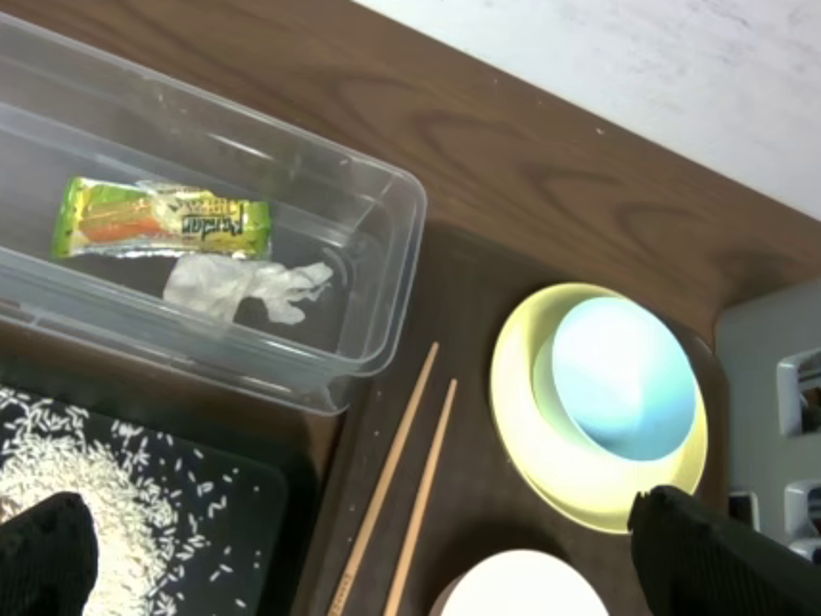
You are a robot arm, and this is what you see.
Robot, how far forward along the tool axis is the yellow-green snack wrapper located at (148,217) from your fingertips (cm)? Approx. 32cm.
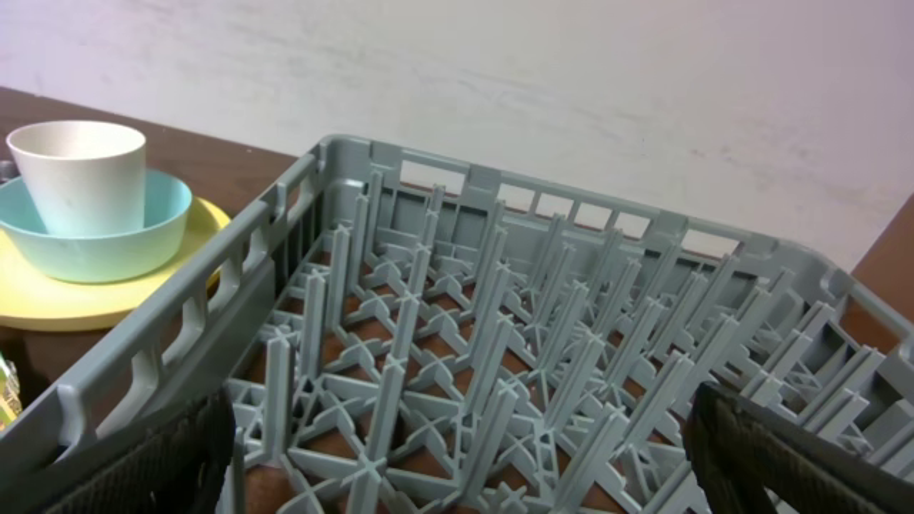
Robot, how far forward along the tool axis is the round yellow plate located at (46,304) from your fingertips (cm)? Approx. 18cm.
